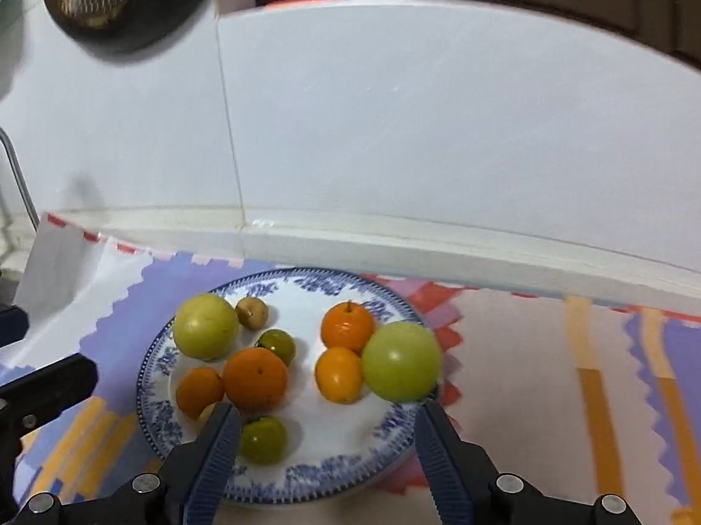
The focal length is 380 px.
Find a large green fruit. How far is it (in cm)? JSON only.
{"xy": [206, 324], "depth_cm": 25.0}
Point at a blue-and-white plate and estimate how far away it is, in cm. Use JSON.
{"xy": [337, 446], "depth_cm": 21.4}
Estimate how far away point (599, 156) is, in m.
0.22
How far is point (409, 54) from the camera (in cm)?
22.7
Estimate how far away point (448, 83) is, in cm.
23.3
